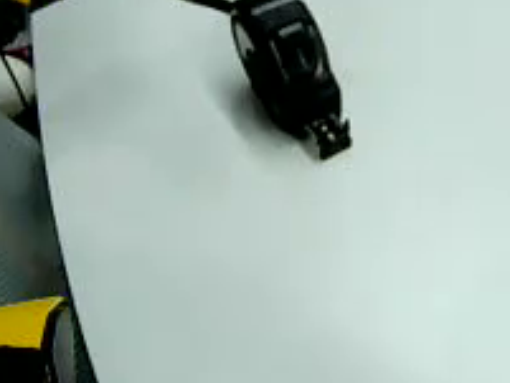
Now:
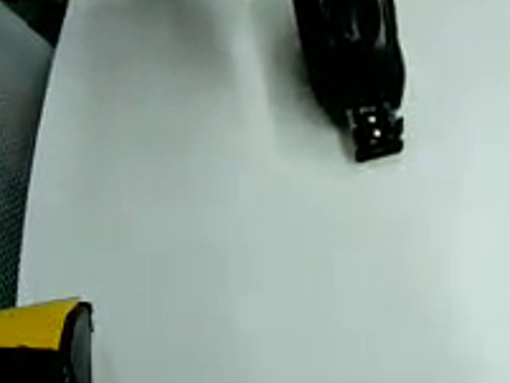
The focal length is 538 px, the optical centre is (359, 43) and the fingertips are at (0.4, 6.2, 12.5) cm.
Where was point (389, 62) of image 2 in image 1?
[328, 84]
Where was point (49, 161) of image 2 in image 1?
[69, 228]
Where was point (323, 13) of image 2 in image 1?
[276, 57]
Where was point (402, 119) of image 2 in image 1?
[347, 121]
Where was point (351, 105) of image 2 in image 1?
[306, 121]
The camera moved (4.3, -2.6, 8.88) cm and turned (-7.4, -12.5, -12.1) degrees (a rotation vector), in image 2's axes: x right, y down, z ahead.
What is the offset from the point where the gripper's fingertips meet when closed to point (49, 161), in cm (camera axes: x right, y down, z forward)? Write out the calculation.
Match in image 1: (69, 228)
Lens distortion: large, but it has little effect on this depth
Corrected for the turn = (69, 228) rotated by (7.4, 12.5, 12.1) degrees = (191, 96)
Disparity in x = 191 − 49 = 142 px
Pixels from centre = 191 − 359 = -168 px
Depth = (focal length × move right − pixels from centre × move ahead) / disparity = (538 × 4.3 − (-168) × 8.88) / 142 = (2313.4 − (-1491.84)) / 142 = 3805.24 / 142 = 26.8 cm
Right of the camera ≈ -17.8 cm
Down from the camera ≈ 6.8 cm
Offset = (right, down, depth) − fingertips = (-17.8, 6.8, 26.8) − (0.4, 6.2, 12.5) = (-18.2, 0.6, 14.3) cm
Between the fingers? no
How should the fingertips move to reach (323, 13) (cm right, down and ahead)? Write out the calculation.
Match in image 1: (276, 57)
Lens distortion: small
Corrected for the turn = (276, 57) rotated by (7.4, 12.5, 12.1) degrees = (399, -18)
Disparity in x = 399 − 323 = 76 px
Pixels from centre = 399 − 359 = 40 px
Depth = (focal length × move right − pixels from centre × move ahead) / disparity = (538 × 4.3 − 40 × 8.88) / 76 = (2313.4 − 355.2) / 76 = 1958.2 / 76 = 25.8 cm
Right of the camera = (x − centre x) × depth / focal length = (323 − 359) × 25.8 / 538 = -1.7 cm
Down from the camera = (y − centre y) × depth / focal length = (13 − 43) × 25.8 / 538 = -1.4 cm
Offset = (right, down, depth) − fingertips = (-1.7, -1.4, 25.8) − (0.4, 6.2, 12.5) = (-2.1, -7.6, 13.3) cm
Between the fingers? no
